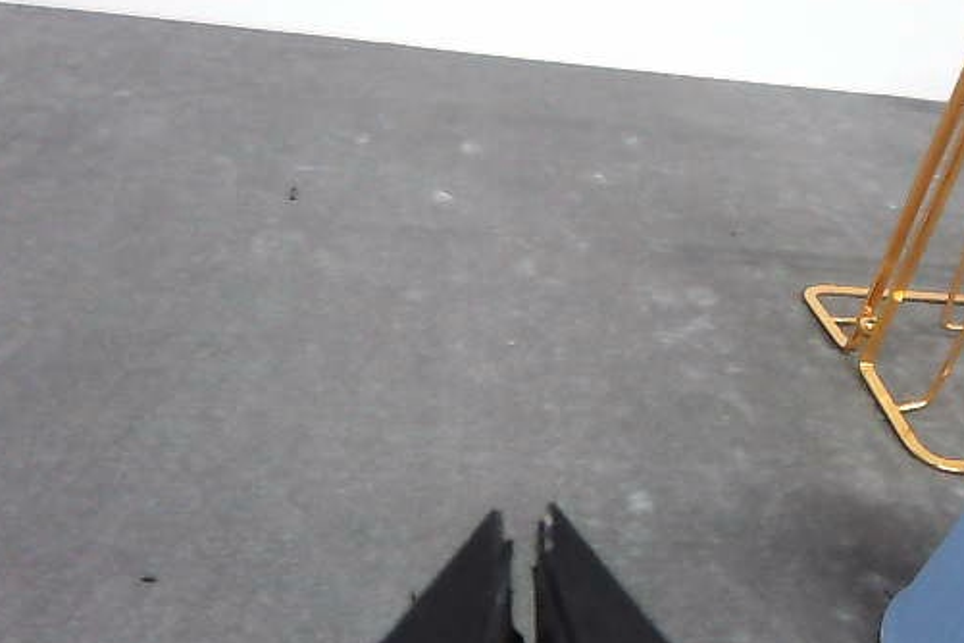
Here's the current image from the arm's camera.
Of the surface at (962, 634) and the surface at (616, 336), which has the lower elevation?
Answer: surface at (616, 336)
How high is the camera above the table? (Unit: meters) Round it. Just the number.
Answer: 0.20
